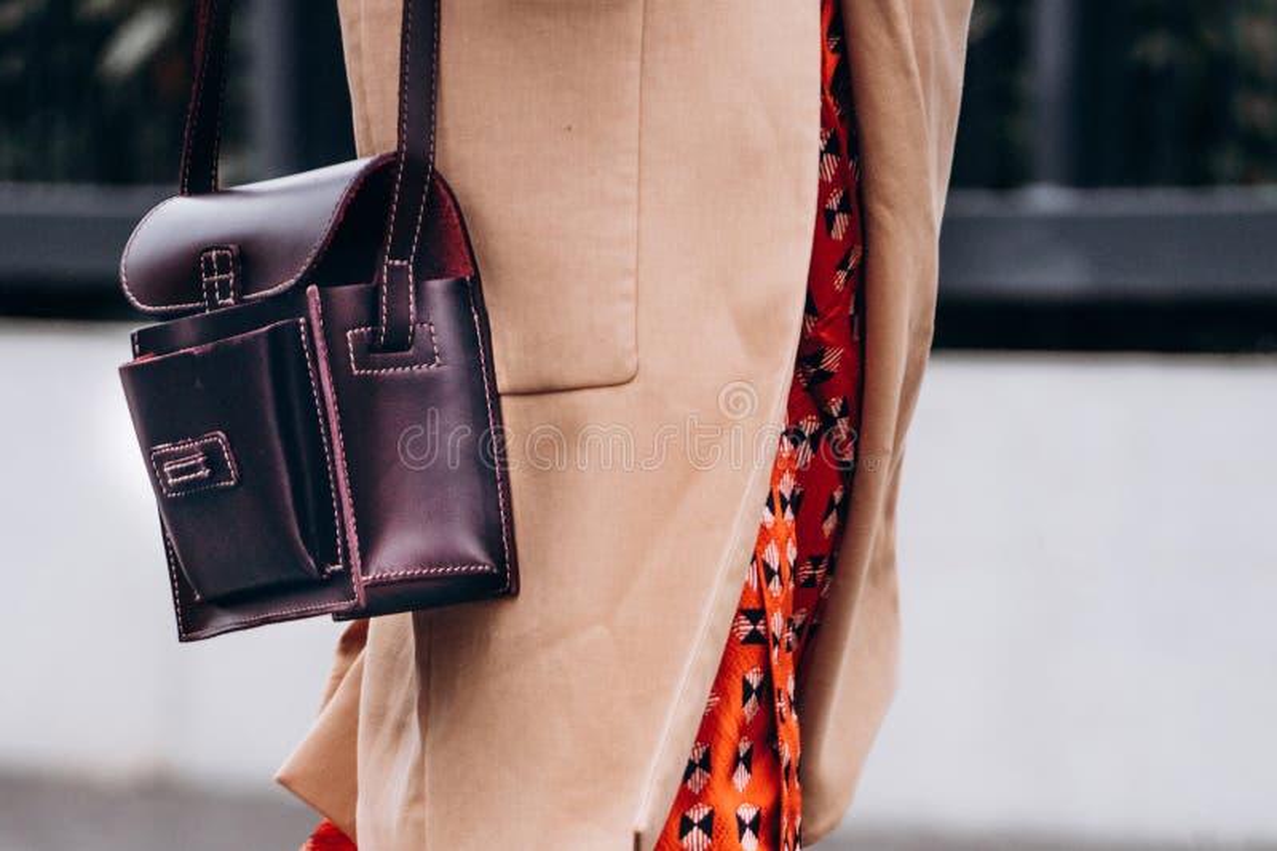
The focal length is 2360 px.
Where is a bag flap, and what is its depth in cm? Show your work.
Position in the image: (241, 227)
Endpoints: (120, 281), (391, 170)
Span in the image = sqrt((391 - 120)**2 + (281 - 170)**2) = 293 px
Physical span ~ 19.1 cm
Distance from the camera = focal length * physical span / span in the image = 2360 * 19.1 / 293 = 153.8 cm
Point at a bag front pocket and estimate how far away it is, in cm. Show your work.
Position in the image: (238, 460)
Endpoints: (213, 342), (267, 588)
Span in the image = sqrt((267 - 213)**2 + (588 - 342)**2) = 252 px
Physical span ~ 15.9 cm
Distance from the camera = focal length * physical span / span in the image = 2360 * 15.9 / 252 = 148.9 cm
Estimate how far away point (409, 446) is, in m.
1.490
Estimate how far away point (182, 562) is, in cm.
153.1
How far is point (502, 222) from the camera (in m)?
1.529
